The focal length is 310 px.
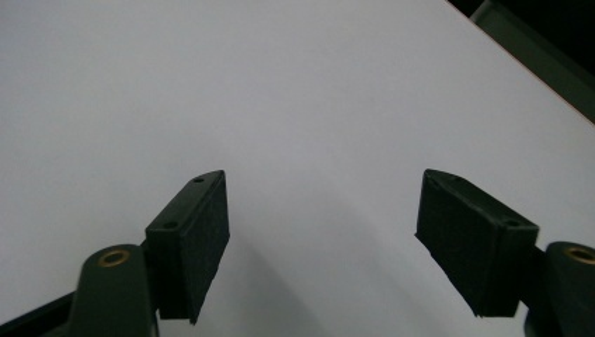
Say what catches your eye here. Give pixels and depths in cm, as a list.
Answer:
- table (446, 83): 28.9 cm

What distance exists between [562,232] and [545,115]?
0.515 feet

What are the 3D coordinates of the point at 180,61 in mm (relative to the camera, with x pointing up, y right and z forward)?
(66, -71, 186)

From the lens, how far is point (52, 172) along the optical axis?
0.130 metres

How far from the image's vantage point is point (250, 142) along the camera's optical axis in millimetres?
174

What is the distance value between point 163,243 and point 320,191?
118 mm

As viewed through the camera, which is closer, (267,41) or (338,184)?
(338,184)

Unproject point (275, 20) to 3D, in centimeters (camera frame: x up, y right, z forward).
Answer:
(11.7, -1.7, 24.2)

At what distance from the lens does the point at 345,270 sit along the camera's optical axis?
0.156 m

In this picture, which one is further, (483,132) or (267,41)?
(483,132)

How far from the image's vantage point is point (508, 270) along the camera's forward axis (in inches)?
2.71

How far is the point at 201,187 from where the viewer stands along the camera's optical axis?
3.38 inches

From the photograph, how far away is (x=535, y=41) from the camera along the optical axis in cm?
139.9

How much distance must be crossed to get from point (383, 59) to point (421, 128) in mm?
74

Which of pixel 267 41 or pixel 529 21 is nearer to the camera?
pixel 267 41

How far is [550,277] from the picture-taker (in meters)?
0.061

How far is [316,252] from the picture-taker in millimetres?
155

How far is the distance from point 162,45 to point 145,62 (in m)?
0.019
